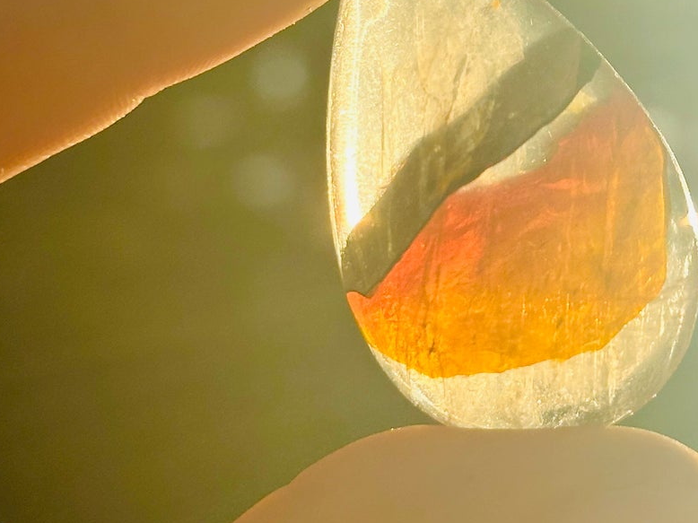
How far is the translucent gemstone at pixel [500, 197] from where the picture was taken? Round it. Roughly 9 cm
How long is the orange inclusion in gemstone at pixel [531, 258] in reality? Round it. Roughly 2 cm
